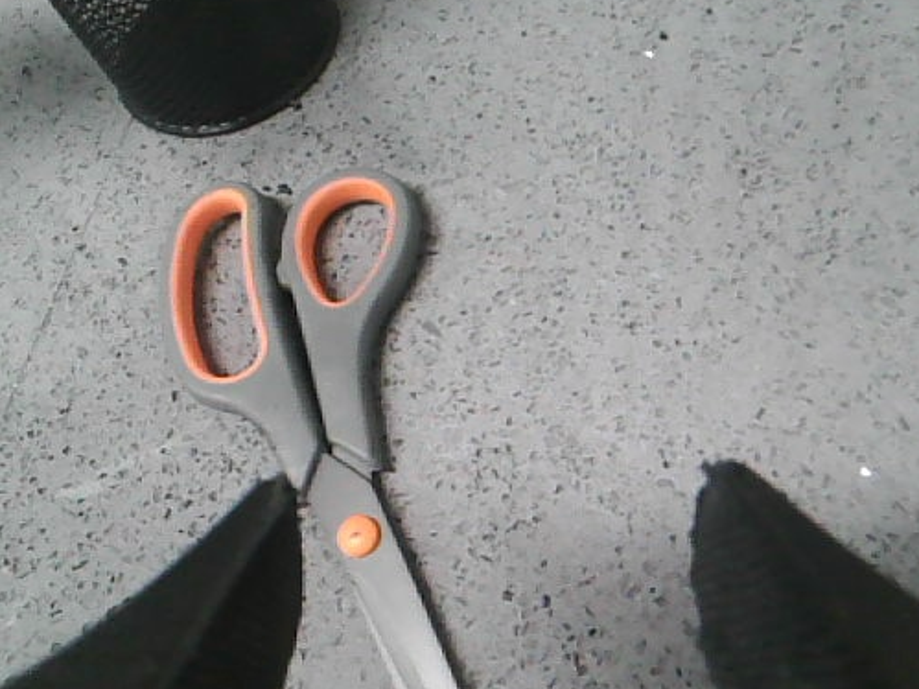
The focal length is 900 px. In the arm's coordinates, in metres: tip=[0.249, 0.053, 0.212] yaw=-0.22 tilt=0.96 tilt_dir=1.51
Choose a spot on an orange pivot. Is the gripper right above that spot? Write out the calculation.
Orange pivot: pixel (352, 533)
Spot straight below the gripper: (613, 676)
Error right in the image ≈ -0.058 m
Error up in the image ≈ 0.034 m
Image right, in the arm's axes = (cos(yaw), sin(yaw)) = (cos(-0.22), sin(-0.22)) = (0.976, -0.218)
Image up, in the arm's axes = (-sin(yaw), cos(yaw)) = (0.218, 0.976)
Move = error right × image right + error up × image up = -0.058 × (0.976, -0.218) + 0.034 × (0.218, 0.976) = (-0.049, 0.046) m
Goal = tip + move = (0.249, 0.053) + (-0.049, 0.046) = (0.200, 0.099) m
Distance to move = √((-0.049)² + 0.046²) = 0.067 m
Lined up (within 0.02 m)? 0.067 ≥ 0.02, so no
